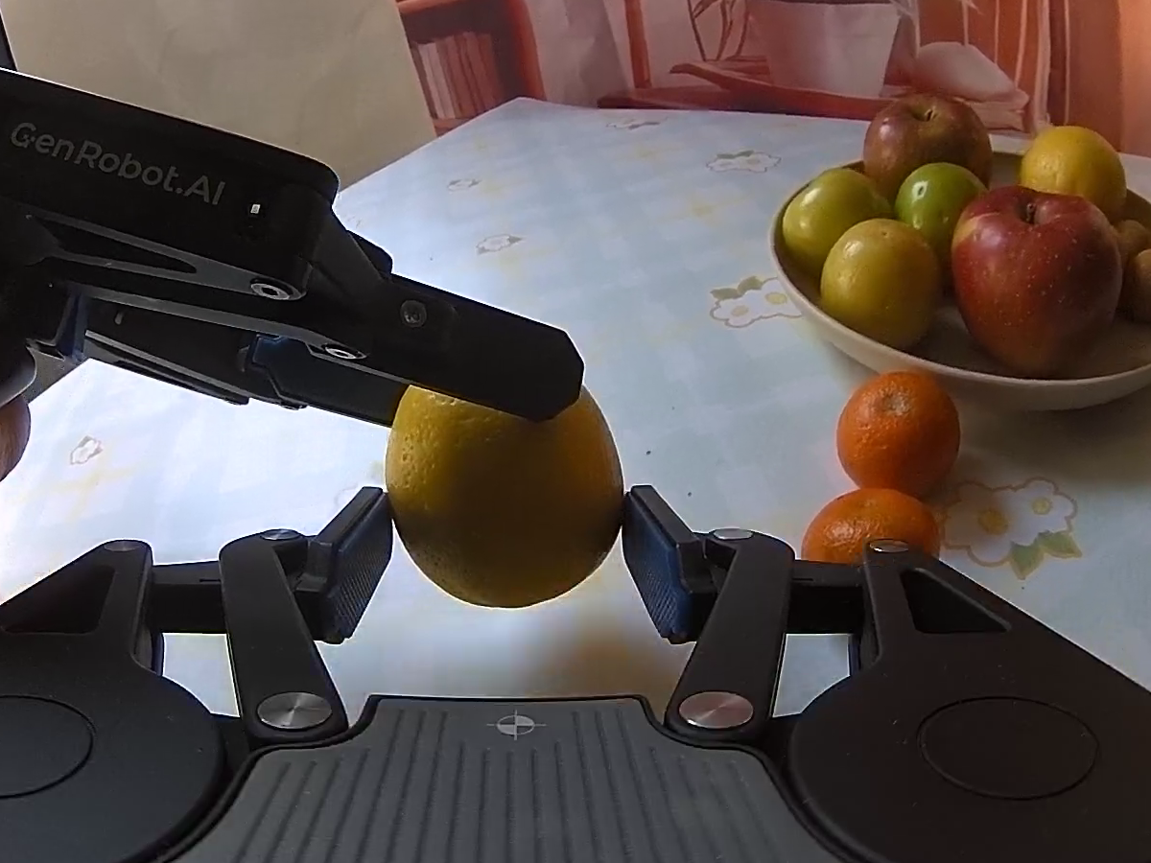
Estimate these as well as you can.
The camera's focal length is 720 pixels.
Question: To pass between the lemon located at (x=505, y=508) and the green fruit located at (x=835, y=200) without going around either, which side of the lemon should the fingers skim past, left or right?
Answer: right

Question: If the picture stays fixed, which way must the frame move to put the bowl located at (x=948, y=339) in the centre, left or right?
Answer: right

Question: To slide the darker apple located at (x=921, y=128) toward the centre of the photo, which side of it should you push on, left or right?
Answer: right

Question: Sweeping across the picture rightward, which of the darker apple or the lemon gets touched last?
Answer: the darker apple

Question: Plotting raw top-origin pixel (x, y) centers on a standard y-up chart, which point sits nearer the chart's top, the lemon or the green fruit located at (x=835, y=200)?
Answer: the lemon

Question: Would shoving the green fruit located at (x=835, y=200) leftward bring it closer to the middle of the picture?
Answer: yes

